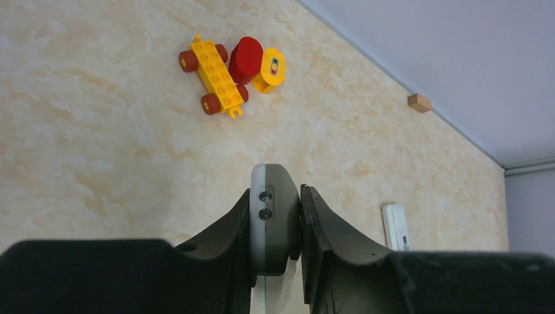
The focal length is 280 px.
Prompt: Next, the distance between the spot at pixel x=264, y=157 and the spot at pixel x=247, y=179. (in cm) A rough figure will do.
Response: 4

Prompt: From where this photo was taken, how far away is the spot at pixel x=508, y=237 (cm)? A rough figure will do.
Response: 74

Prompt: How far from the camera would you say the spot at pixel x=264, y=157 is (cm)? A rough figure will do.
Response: 41

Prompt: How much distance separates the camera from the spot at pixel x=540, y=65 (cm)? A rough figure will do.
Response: 54

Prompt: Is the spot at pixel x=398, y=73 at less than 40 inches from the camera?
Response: Yep

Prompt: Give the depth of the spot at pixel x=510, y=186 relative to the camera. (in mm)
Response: 842

